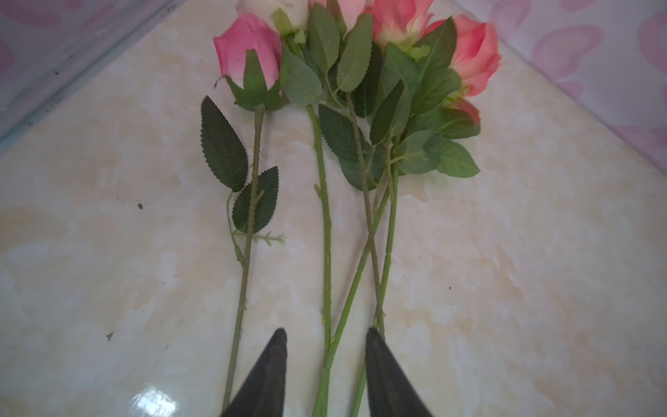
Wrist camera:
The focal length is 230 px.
Prompt: To swap the pink flower at x=248, y=35 and the pink bloom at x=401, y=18, which way should someone at the camera slide the pink bloom, right or left?
Response: left

Prompt: If a sideways scanning beam hits the pink bloom after the pink flower at x=248, y=35, is it travelling toward the right or left?
Response: right

